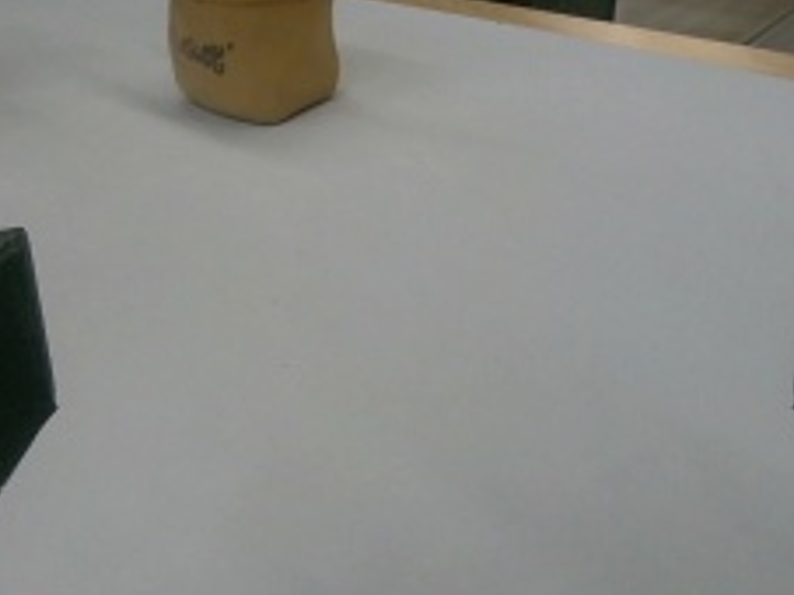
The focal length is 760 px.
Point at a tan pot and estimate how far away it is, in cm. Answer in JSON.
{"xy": [253, 54], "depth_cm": 34.6}
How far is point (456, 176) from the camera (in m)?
0.314
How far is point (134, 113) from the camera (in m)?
0.386
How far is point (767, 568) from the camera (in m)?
0.161
